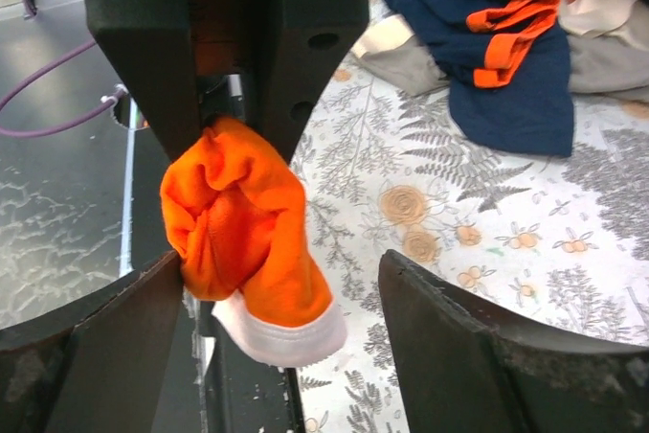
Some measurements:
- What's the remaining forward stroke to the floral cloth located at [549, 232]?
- 0.111 metres
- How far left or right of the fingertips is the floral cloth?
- 0.212 metres right
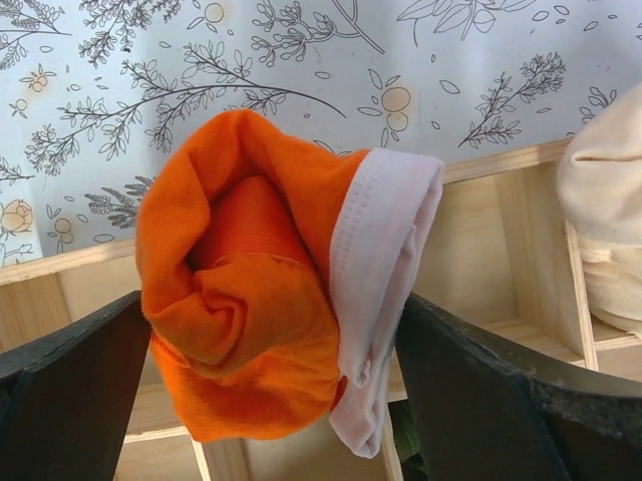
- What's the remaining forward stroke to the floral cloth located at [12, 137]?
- 0.102 metres
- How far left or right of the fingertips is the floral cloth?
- 0.133 metres left
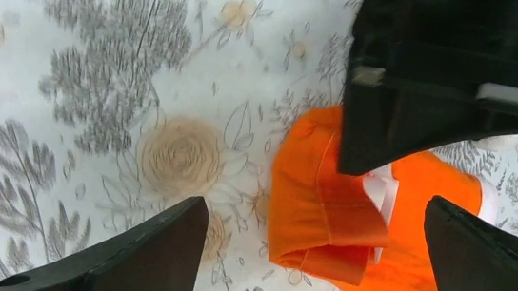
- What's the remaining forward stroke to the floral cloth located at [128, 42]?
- 0.076 metres
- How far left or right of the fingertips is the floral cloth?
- 0.085 metres left
